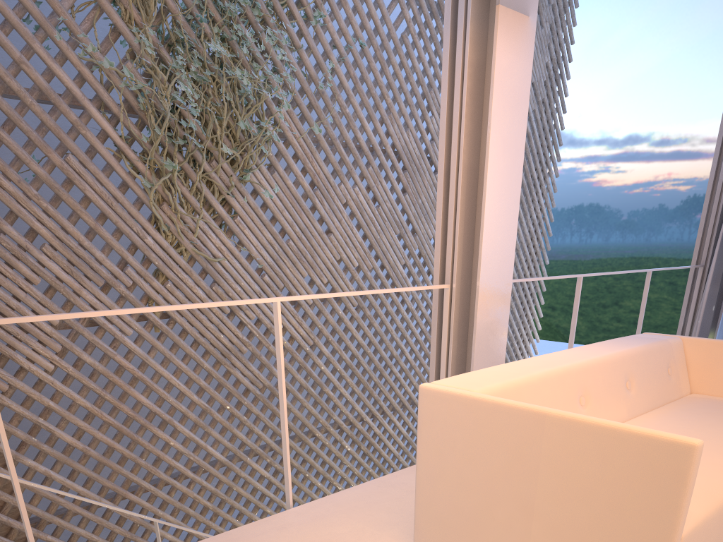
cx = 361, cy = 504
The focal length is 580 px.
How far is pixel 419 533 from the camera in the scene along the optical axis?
120 cm

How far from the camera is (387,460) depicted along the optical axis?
409 cm

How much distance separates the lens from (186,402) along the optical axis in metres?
4.28

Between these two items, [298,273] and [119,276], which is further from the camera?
[298,273]

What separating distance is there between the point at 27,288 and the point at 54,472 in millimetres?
704

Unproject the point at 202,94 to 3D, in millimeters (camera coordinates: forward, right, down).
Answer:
(2355, -643, -1661)

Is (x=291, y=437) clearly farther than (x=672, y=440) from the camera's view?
Yes

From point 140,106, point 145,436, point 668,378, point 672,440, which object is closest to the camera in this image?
point 672,440

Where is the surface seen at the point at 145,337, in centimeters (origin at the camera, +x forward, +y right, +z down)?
(251, -93, -72)

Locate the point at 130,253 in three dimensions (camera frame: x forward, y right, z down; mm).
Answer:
(2418, -962, -1047)

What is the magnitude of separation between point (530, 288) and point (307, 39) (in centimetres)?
289

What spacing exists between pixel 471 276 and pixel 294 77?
1944 mm

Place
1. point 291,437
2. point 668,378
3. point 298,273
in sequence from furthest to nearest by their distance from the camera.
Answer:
point 291,437 → point 298,273 → point 668,378

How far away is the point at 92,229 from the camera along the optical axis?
7.36 feet

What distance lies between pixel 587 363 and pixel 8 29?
2190 mm

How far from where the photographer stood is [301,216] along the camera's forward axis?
296cm

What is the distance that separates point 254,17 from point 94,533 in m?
2.34

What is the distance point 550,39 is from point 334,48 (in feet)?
7.57

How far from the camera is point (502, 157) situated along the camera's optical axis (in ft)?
4.68

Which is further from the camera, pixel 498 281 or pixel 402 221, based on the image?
pixel 402 221

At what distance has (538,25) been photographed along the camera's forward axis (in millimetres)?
4073

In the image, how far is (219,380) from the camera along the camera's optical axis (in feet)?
9.35

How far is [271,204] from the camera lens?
2804 mm
